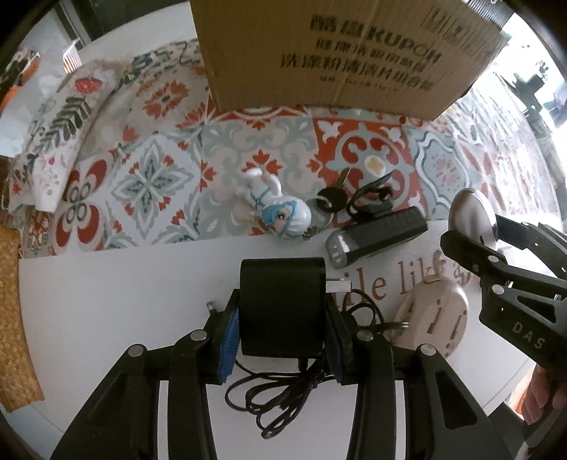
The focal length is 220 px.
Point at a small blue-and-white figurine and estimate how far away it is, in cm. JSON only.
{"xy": [284, 214], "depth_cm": 12.3}
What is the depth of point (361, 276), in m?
0.145
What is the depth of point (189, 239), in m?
0.143
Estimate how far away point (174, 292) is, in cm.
13.6
